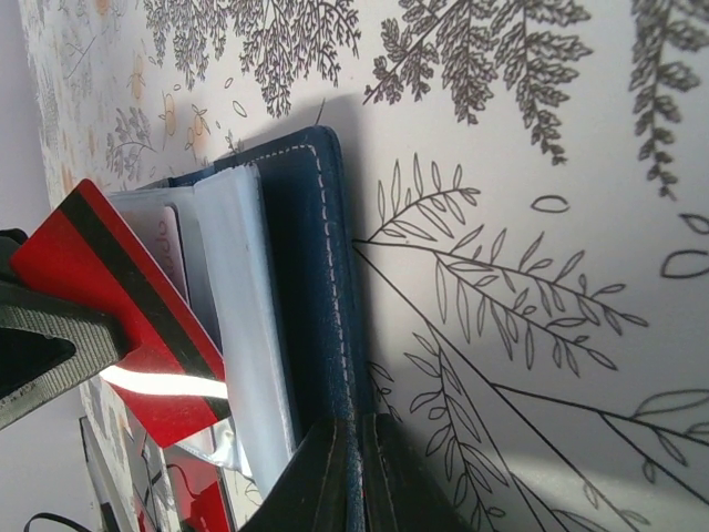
Operator: Distance from camera to the card holder at column 312, row 244 minus distance to point column 522, row 499: what is it? I need it in mm.
Robot: 26 mm.
Operator: Between point column 150, row 70 and the red card at column 152, row 338, what's closest to the camera?
Robot: The red card at column 152, row 338.
Operator: I'm trying to tell which is farther from the camera, point column 329, row 261 or point column 463, row 115.
Robot: Point column 329, row 261.
Operator: I want to know how far point column 207, row 39 is from the camera. I need it in mm.
Robot: 139 mm.
Operator: Find the distance between the red card at column 152, row 338 and the card holder at column 312, row 244. I need it in mm.
Robot: 87 mm.
